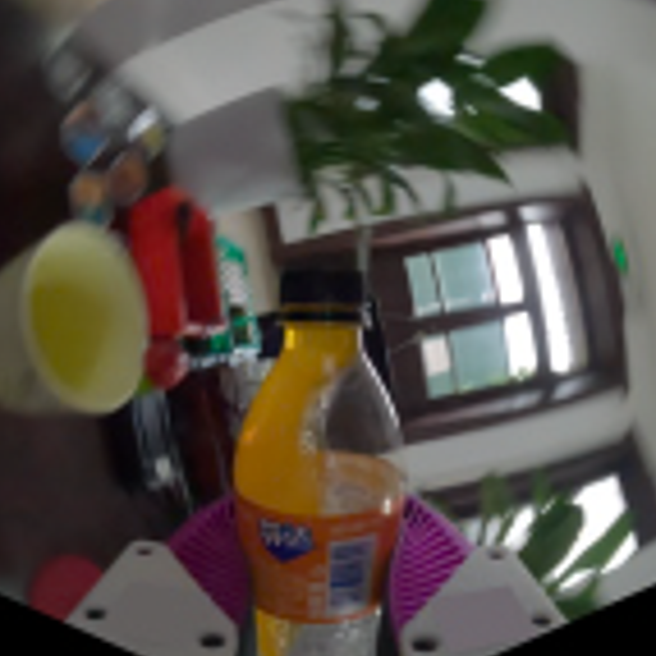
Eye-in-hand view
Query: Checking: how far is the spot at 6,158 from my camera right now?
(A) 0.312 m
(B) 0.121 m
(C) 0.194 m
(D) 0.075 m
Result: C
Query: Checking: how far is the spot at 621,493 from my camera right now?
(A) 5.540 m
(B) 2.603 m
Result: B
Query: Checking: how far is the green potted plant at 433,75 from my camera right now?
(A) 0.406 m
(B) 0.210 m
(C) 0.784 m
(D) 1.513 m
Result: A
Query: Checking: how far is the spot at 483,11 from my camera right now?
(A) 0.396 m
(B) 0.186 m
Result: A
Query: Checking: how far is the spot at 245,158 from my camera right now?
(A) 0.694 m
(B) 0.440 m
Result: B
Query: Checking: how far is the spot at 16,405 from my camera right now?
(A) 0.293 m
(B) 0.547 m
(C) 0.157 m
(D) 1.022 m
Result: C
